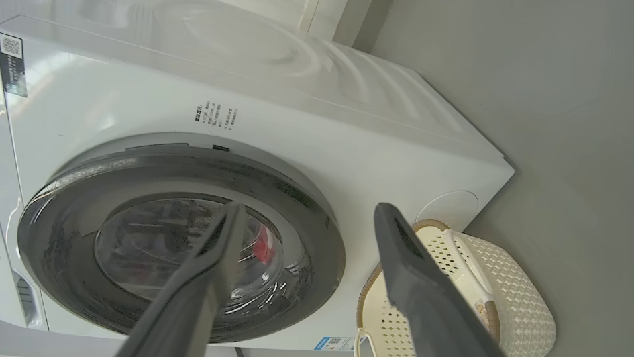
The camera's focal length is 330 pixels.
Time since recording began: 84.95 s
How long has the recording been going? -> The recording has been going for 84.95 s.
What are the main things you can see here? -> washing machine, woven-look basket, grey floor, gripper fingers
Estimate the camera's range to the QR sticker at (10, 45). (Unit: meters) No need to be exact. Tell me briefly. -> That's 0.32 metres.
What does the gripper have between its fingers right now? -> nothing
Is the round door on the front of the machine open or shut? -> The round door looks shut.
